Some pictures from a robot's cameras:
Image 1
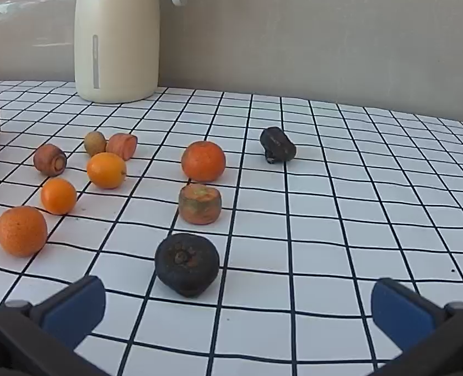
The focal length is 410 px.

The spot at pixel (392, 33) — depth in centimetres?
Looks like 61.9 cm.
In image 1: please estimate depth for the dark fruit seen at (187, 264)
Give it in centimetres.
I'd say 25.7 cm.
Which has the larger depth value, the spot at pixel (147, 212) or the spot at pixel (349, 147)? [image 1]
The spot at pixel (349, 147) sits farther back.
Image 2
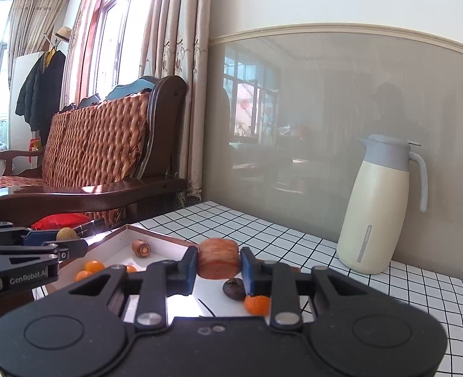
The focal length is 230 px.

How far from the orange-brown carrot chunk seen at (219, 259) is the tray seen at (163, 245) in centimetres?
Roughly 30.7 cm in a straight line.
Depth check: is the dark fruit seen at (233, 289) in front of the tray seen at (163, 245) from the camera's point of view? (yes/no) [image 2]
Yes
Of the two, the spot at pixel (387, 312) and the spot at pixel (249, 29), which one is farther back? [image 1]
The spot at pixel (249, 29) is farther.
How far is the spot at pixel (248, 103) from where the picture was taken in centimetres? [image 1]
Somewhere near 62.7 cm.
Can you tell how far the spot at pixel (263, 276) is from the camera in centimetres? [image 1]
28.2 cm.
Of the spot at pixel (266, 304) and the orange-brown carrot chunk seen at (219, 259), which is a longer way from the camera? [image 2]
It's the spot at pixel (266, 304).
